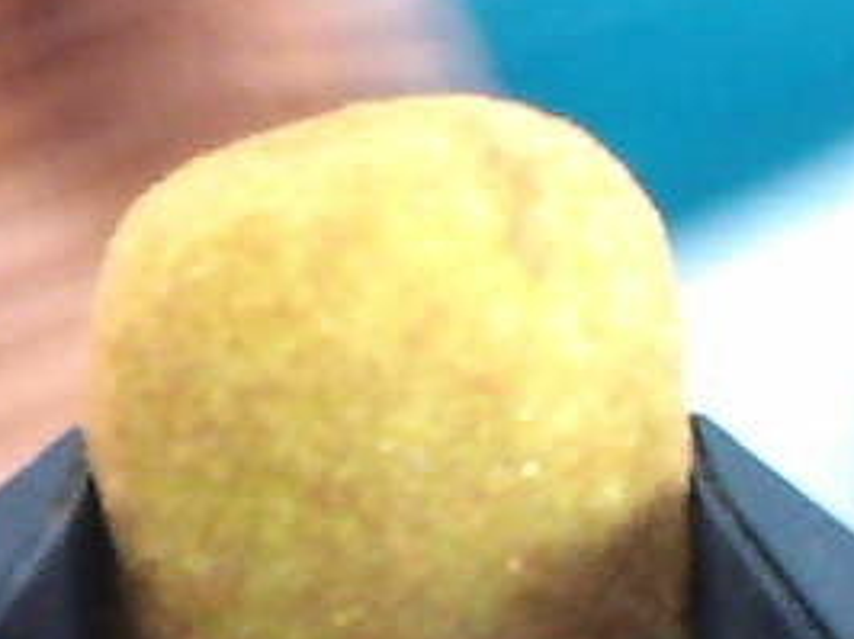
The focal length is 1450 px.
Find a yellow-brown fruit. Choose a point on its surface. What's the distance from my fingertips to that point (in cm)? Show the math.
Where the fingertips would meet: pixel (408, 464), depth ≈ 12.3 cm
Yellow-brown fruit: pixel (390, 483), depth ≈ 9.8 cm
Forward = object depth - fingertip depth = 9.8 - 12.3 = -2.5 cm
Right of the fingertips ≈ -0.1 cm
Down from the fingertips ≈ -0.5 cm
Total distance = √(forward² + right² + down²) = √((-2.5)² + (-0.1)² + (-0.5)²) = 2.6 cm
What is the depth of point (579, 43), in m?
0.307
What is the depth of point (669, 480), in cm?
10.7
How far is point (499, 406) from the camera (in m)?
0.100
